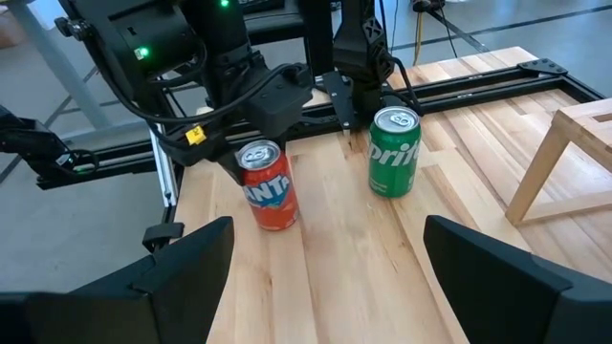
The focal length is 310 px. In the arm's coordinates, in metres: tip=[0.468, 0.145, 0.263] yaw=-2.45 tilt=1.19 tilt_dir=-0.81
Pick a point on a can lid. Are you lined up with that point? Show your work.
Can lid: pixel (396, 118)
Spot straight below the gripper: below the picture
Offset right in the picture ~ 0.084 m
Offset up in the picture ~ 0.268 m
Picture right, in the arm's axes = (cos(yaw), sin(yaw)) = (cos(-2.45), sin(-2.45)) = (-0.770, -0.638)
Picture up, in the arm's axes = (-sin(yaw), cos(yaw)) = (0.638, -0.770)
Move = offset right * picture right + offset up * picture up = 0.084 * (-0.770, -0.638) + 0.268 * (0.638, -0.770) = (0.106, -0.260) m
New position = tip + move = (0.468, 0.145) + (0.106, -0.260) = (0.574, -0.115) m
Distance to move = sqrt(0.106**2 + (-0.260)**2) = 0.281 m
Lined up (within 0.02 m)? 0.281 >= 0.02, so no
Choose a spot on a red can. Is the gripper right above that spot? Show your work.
Red can: pixel (269, 187)
Spot straight below the gripper: below the picture
Offset right in the picture ~ -0.081 m
Offset up in the picture ~ 0.199 m
Picture right, in the arm's axes = (cos(yaw), sin(yaw)) = (cos(-2.45), sin(-2.45)) = (-0.770, -0.638)
Picture up, in the arm's axes = (-sin(yaw), cos(yaw)) = (0.638, -0.770)
Move = offset right * picture right + offset up * picture up = -0.081 * (-0.770, -0.638) + 0.199 * (0.638, -0.770) = (0.189, -0.102) m
New position = tip + move = (0.468, 0.145) + (0.189, -0.102) = (0.657, 0.043) m
Distance to move = sqrt(0.189**2 + (-0.102)**2) = 0.215 m
Lined up (within 0.02 m)? 0.215 >= 0.02, so no
